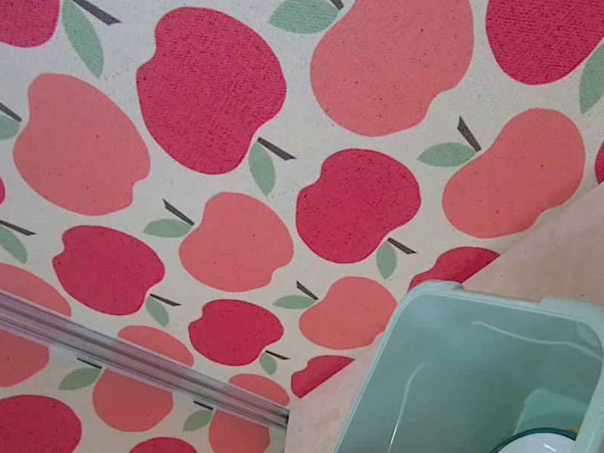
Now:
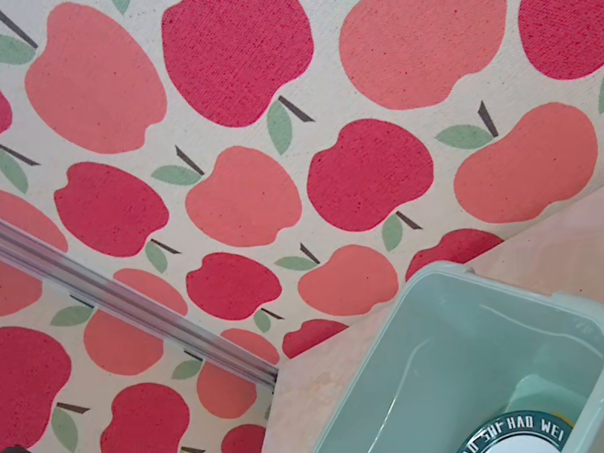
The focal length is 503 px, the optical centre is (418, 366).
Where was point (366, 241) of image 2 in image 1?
[362, 271]
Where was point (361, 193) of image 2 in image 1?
[350, 224]
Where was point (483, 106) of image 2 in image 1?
[462, 122]
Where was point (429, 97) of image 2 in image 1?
[407, 120]
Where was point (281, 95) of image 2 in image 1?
[260, 137]
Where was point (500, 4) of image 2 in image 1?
[466, 17]
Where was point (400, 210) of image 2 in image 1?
[391, 236]
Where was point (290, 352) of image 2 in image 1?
[299, 391]
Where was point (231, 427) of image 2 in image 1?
out of view
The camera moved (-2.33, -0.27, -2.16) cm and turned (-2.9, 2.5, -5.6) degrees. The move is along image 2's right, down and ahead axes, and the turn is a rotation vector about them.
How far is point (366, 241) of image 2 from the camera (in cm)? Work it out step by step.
In image 1: (362, 271)
Lens distortion: small, but non-square pixels can throw off triangulation
Depth by eye ~ 76.7 cm
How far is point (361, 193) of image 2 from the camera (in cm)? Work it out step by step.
In image 1: (350, 224)
Lens distortion: small, but non-square pixels can throw off triangulation
Depth by eye ~ 69.6 cm
